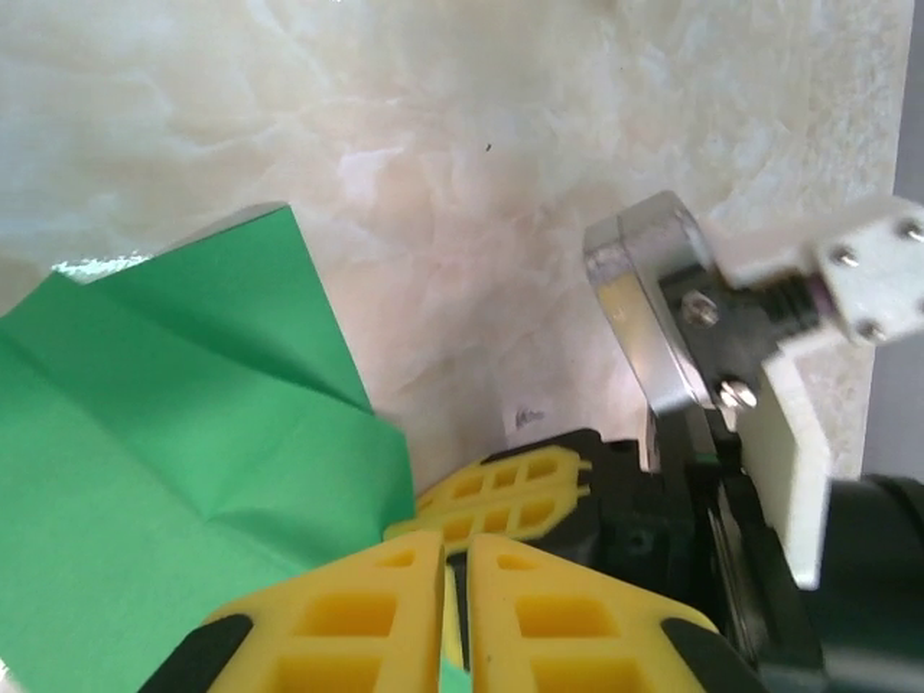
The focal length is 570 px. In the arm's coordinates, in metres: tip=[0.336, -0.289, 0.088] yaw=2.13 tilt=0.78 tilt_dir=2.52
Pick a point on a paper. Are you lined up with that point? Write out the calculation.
Paper: pixel (197, 455)
Going straight down, the gripper lands at: (269, 447)
Gap right in the image: about -0.018 m
Gap up in the image: about 0.002 m
Image right, in the arm's axes = (cos(yaw), sin(yaw)) = (cos(2.13), sin(2.13)) = (-0.531, 0.848)
Image up, in the arm's axes = (-sin(yaw), cos(yaw)) = (-0.848, -0.531)
Move = gap right * image right + gap up * image up = -0.018 * (-0.531, 0.848) + 0.002 * (-0.848, -0.531) = (0.008, -0.016) m
Target = tip + move = (0.336, -0.289) + (0.008, -0.016) = (0.344, -0.305) m
Length of the move = sqrt(0.008^2 + (-0.016)^2) = 0.018 m
Lined up (within 0.02 m)? 0.018 < 0.02, so yes
